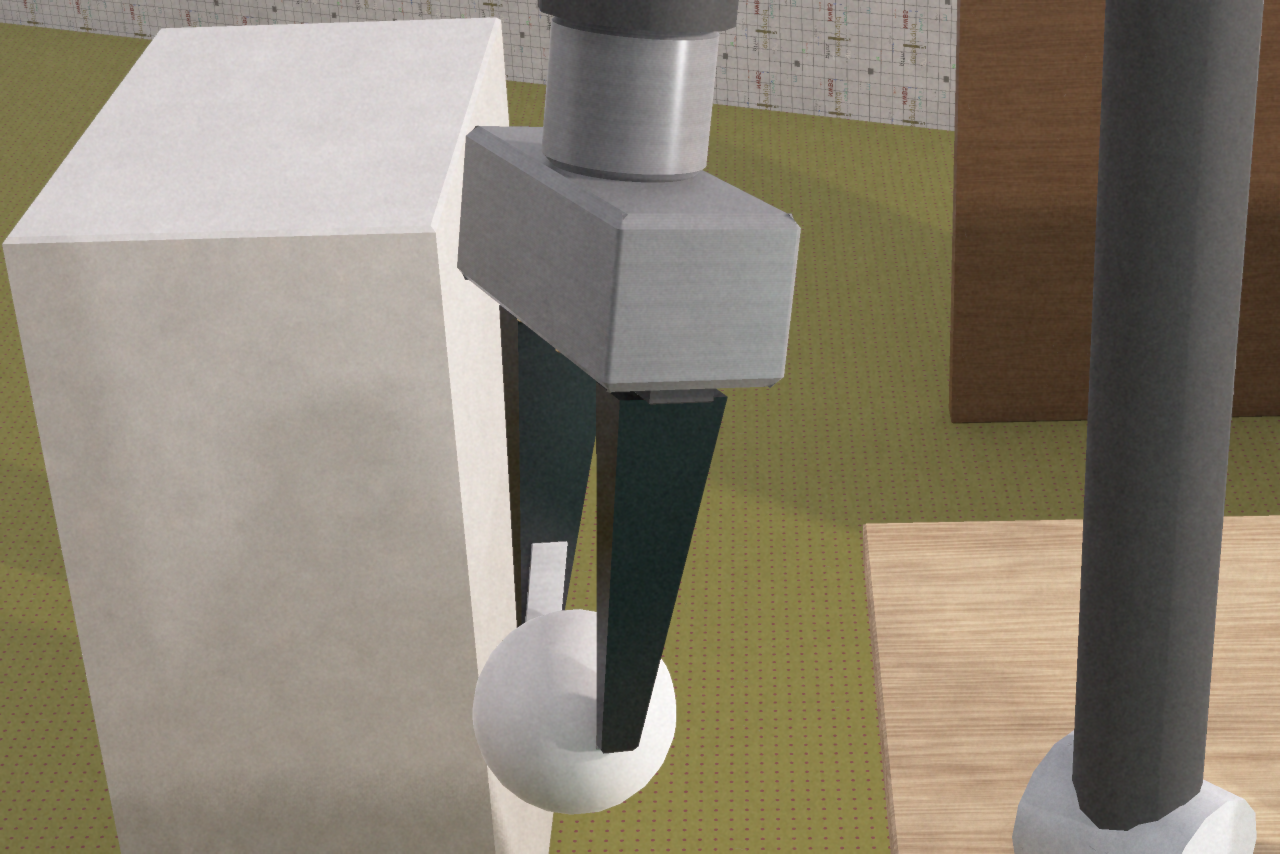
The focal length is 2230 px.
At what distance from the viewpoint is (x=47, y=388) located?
5.719 feet

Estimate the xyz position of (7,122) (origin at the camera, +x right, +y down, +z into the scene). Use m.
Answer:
(-1.295, -0.623, 4.564)

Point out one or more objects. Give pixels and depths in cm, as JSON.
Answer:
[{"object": "ball", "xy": [559, 719], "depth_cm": 69.9}]

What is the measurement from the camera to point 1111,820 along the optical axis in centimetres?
101.5

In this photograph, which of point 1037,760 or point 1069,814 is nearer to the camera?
point 1069,814

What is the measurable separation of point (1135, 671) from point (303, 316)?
894mm

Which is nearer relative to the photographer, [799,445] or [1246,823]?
[1246,823]

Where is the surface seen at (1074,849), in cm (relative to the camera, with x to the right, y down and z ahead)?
(20.1, 19.5, 102.9)

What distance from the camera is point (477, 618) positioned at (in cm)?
185.7

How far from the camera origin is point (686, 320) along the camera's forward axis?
62.7 centimetres

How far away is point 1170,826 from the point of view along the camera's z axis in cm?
100.4

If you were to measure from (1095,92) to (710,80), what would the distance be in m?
2.413

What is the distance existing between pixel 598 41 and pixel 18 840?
2.021 m

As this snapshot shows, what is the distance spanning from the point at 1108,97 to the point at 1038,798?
1.145 feet

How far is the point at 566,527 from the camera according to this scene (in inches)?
29.48

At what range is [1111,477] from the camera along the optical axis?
0.936m

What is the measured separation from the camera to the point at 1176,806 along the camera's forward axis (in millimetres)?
1008

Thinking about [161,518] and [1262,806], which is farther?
[161,518]
